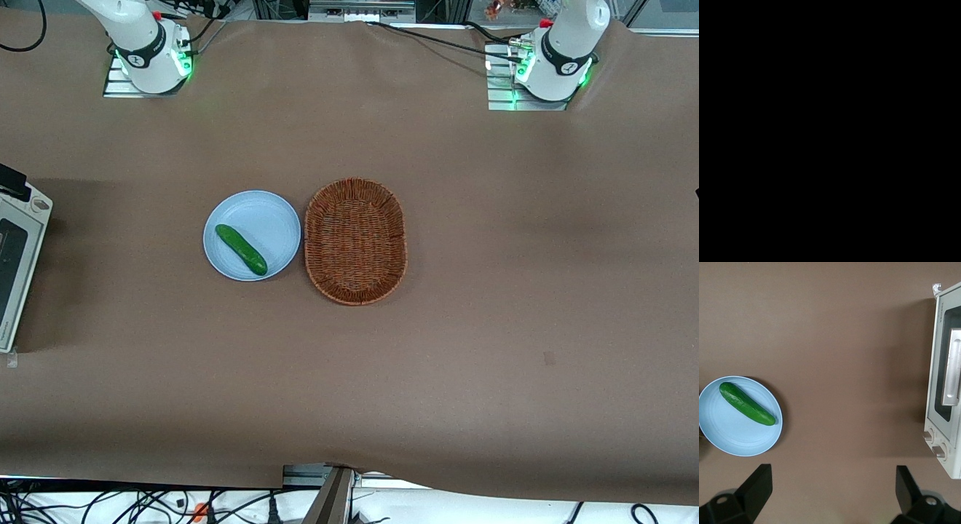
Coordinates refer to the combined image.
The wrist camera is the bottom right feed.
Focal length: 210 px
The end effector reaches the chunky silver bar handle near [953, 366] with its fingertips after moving 18.1 centimetres right, 7.2 centimetres up and 21.1 centimetres forward.
